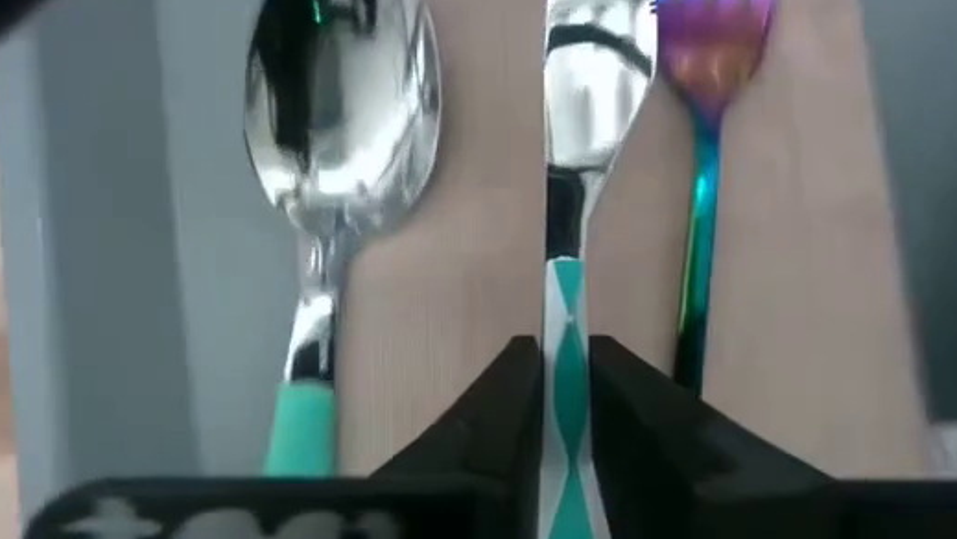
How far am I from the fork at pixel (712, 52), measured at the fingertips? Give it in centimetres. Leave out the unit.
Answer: 6.5
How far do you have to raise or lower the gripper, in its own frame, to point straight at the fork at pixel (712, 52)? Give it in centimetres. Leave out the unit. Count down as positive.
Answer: -5.4
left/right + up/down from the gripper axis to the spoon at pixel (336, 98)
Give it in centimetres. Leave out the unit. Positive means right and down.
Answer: (-4.5, -4.5)
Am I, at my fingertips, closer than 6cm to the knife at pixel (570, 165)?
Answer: Yes.
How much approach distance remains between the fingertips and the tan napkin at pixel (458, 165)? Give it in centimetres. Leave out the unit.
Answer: 2.2
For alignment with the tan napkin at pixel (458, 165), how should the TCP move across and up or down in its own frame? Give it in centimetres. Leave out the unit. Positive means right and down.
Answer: (-2.2, -3.2)
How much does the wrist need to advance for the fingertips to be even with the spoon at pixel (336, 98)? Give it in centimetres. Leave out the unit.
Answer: 2.3
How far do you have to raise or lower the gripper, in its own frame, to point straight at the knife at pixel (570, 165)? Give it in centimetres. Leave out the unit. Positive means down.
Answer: -3.4
